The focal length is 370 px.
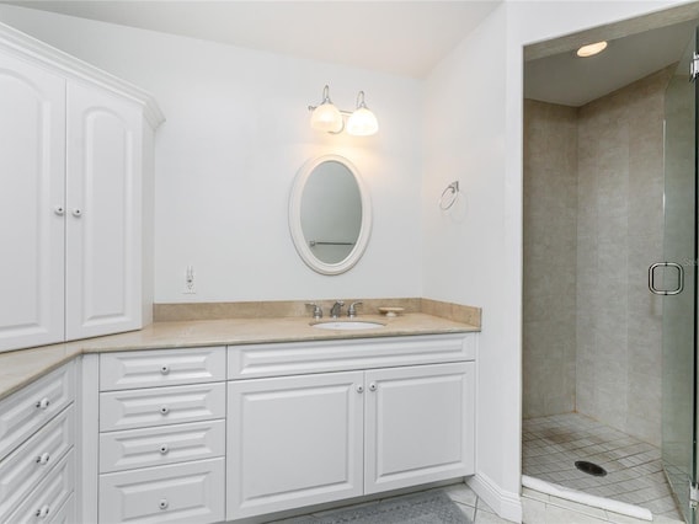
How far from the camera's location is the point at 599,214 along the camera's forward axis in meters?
2.92

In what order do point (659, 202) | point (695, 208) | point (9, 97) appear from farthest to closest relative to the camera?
point (659, 202), point (695, 208), point (9, 97)

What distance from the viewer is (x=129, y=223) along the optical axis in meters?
1.77

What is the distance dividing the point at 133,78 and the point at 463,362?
94.5 inches

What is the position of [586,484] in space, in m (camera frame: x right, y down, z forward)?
(1.27, 1.20, 2.08)

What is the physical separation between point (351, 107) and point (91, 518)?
99.3 inches

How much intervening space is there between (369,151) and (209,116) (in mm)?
1030

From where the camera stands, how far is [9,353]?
1.36 meters

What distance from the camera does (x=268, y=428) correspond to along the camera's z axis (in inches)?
66.5

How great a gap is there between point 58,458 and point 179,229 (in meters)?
1.21

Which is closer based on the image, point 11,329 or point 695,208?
point 11,329

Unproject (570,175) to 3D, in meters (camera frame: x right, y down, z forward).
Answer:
(1.75, -0.69, 3.07)

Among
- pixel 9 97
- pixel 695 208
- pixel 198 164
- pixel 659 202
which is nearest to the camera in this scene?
pixel 9 97

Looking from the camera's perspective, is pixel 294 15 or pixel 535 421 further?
pixel 535 421

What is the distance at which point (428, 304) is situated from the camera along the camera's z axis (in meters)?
2.54

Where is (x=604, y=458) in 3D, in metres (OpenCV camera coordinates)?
(1.57, 1.21, 2.38)

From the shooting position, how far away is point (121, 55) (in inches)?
80.0

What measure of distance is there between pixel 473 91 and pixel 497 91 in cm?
23

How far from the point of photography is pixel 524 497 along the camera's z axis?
190 cm

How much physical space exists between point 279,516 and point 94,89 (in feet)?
7.03

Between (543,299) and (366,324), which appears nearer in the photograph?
(366,324)

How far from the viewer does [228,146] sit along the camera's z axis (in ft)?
7.28

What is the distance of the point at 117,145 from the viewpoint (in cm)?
172
